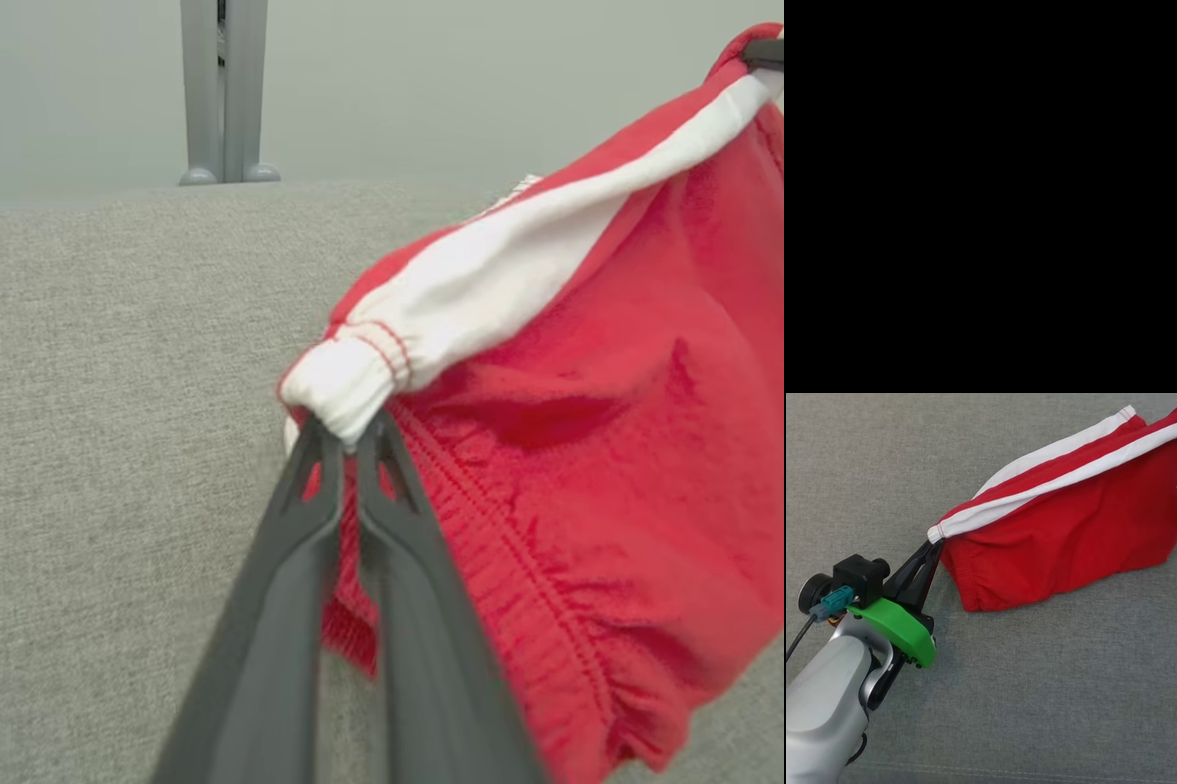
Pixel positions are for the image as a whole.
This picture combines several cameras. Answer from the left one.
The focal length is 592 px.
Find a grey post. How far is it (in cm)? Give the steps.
Position in the image: (223, 79)
Endpoints: (185, 81), (262, 81)
Size in pixels = 262 - 185 = 77 px
Real size ≈ 7.5 cm
Depth = focal length × real size / size in pixels = 592 × 7.5 / 77 = 57.7 cm
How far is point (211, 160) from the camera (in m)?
0.615
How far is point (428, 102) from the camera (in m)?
0.656
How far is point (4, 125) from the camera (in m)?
0.520
